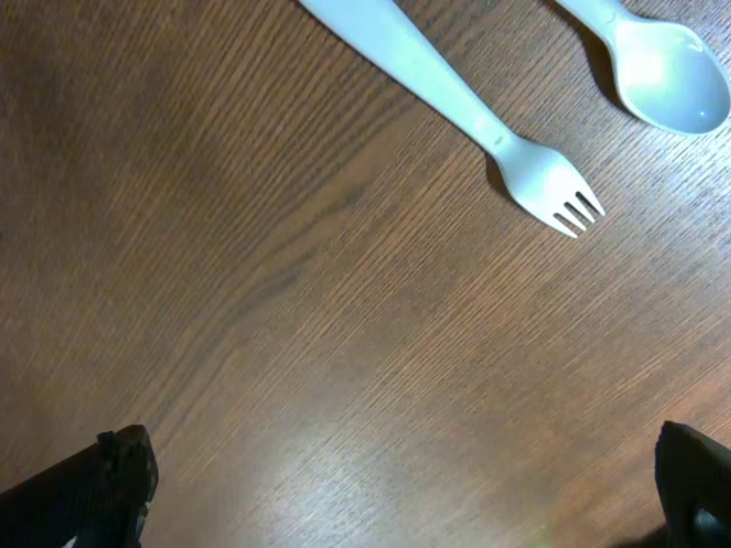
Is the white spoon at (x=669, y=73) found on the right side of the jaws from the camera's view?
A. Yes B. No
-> A
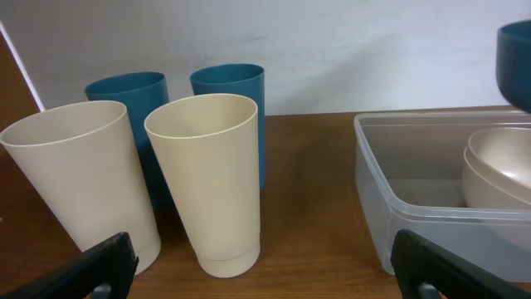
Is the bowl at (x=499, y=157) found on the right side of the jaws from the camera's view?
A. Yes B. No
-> A
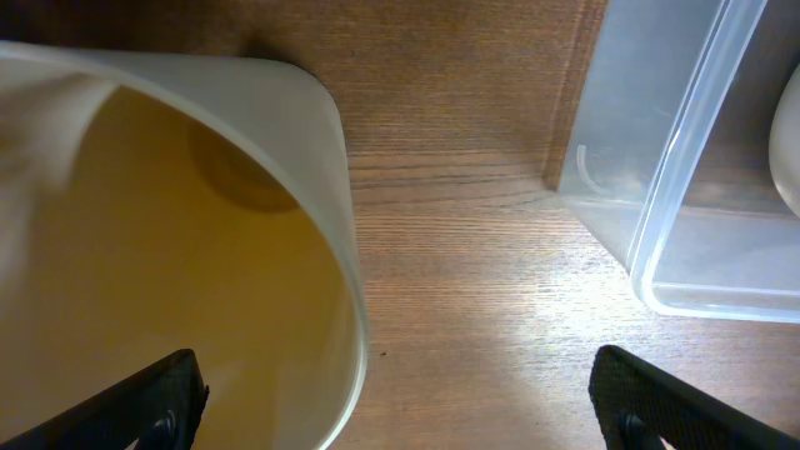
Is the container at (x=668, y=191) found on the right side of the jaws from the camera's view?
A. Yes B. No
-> A
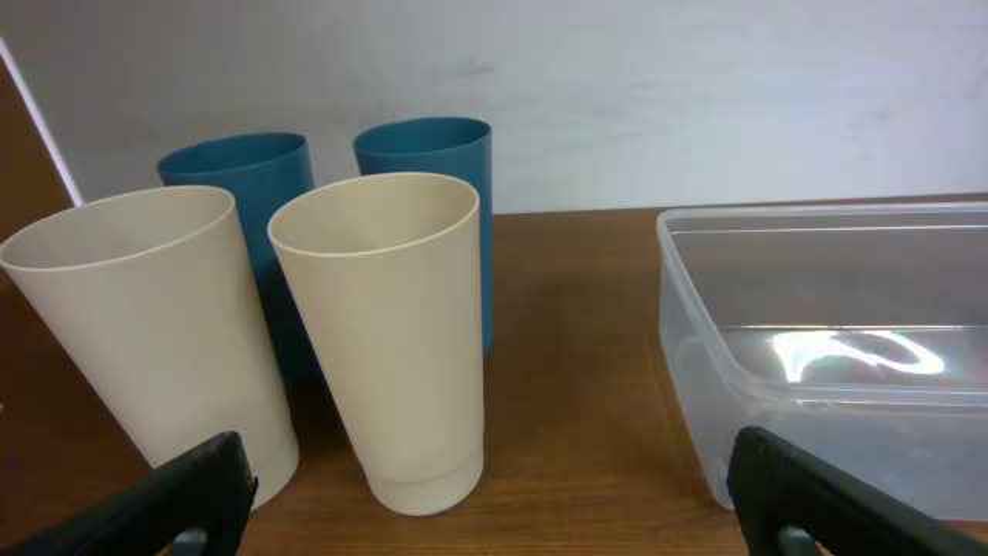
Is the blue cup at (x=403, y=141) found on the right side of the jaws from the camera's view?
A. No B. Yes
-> A
